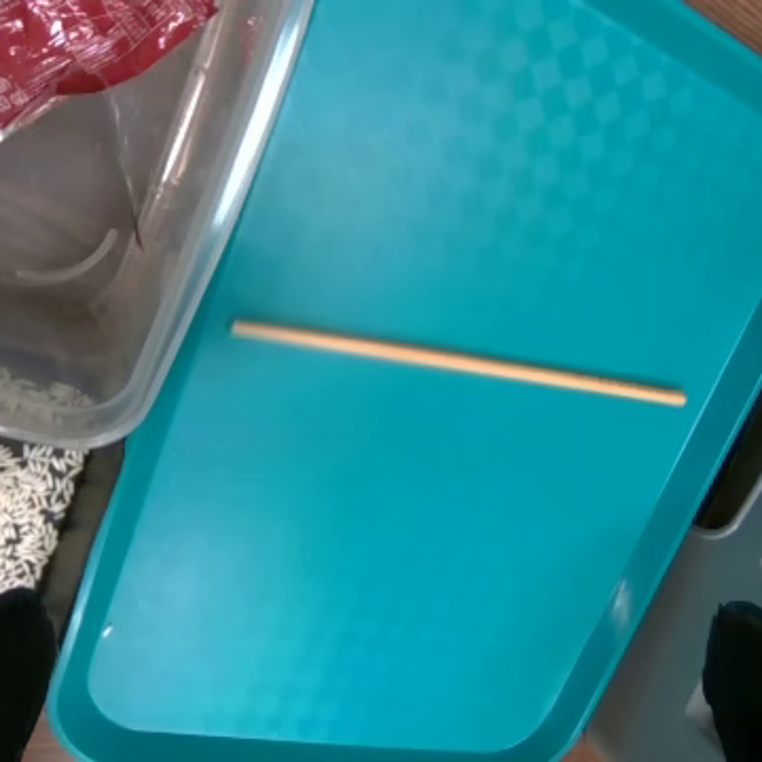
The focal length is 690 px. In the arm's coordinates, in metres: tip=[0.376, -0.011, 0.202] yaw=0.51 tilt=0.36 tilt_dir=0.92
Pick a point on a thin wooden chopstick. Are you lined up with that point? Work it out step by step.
Thin wooden chopstick: at (329, 341)
Going straight down, the gripper lands at: (215, 314)
Offset right in the picture ~ 0.048 m
Offset up in the picture ~ -0.015 m
Picture right, in the arm's axes = (cos(yaw), sin(yaw)) = (cos(0.51), sin(0.51)) = (0.873, 0.488)
Picture up, in the arm's axes = (-sin(yaw), cos(yaw)) = (-0.488, 0.873)
Move = offset right * picture right + offset up * picture up = 0.048 * (0.873, 0.488) + (-0.015) * (-0.488, 0.873) = (0.049, 0.010) m
Goal = tip + move = (0.376, -0.011) + (0.049, 0.010) = (0.425, -0.001) m
Distance to move = sqrt(0.049**2 + 0.010**2) = 0.050 m
Lined up (within 0.02 m)? 0.050 >= 0.02, so no
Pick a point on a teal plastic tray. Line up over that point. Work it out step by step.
Teal plastic tray: at (551, 193)
Going straight down, the gripper lands at: (215, 314)
Offset right in the picture ~ 0.153 m
Offset up in the picture ~ 0.048 m
Picture right, in the arm's axes = (cos(yaw), sin(yaw)) = (cos(0.51), sin(0.51)) = (0.873, 0.488)
Picture up, in the arm's axes = (-sin(yaw), cos(yaw)) = (-0.488, 0.873)
Move = offset right * picture right + offset up * picture up = 0.153 * (0.873, 0.488) + 0.048 * (-0.488, 0.873) = (0.110, 0.117) m
Goal = tip + move = (0.376, -0.011) + (0.110, 0.117) = (0.486, 0.106) m
Distance to move = sqrt(0.110**2 + 0.117**2) = 0.161 m
Already lined up (within 0.02 m)? 0.161 >= 0.02, so no
